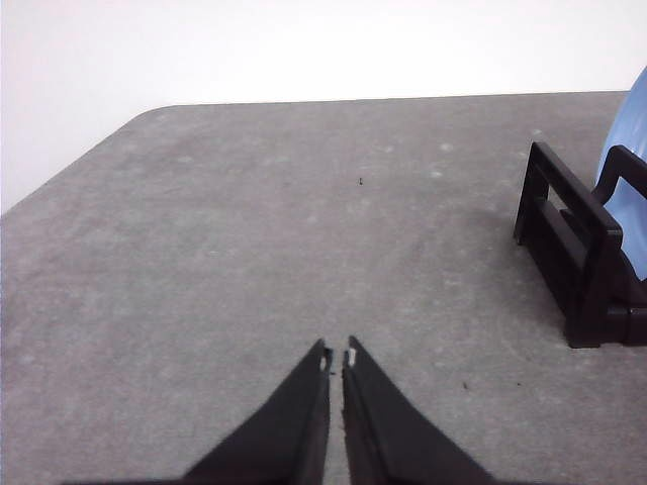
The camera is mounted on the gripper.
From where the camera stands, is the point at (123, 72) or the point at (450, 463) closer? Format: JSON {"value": "point at (450, 463)"}
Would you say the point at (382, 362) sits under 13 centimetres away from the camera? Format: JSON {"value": false}
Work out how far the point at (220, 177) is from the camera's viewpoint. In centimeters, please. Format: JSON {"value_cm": 49.9}
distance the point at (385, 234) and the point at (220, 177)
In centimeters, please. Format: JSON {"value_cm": 21.3}
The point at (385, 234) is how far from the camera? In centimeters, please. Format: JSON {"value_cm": 38.2}
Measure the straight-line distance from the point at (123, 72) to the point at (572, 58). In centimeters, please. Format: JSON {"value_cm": 66.3}
